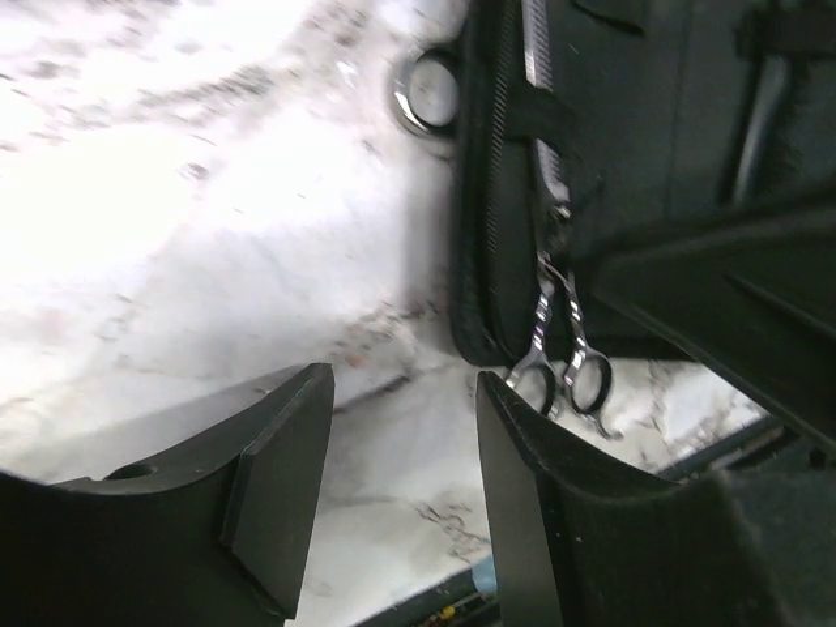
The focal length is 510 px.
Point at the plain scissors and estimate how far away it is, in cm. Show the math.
Location: (553, 214)
Endpoints: (536, 141), (562, 409)
Size in the image = √((562 - 536)² + (409 - 141)²) = 269 px
Physical size ≈ 9.9 cm
Depth = focal length × physical size / size in the image = 510 × 9.9 / 269 = 18.8 cm
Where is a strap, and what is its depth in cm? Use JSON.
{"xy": [802, 32], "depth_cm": 21.8}
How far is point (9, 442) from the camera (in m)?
0.120
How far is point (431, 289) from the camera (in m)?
0.167
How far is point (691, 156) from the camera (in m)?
0.207
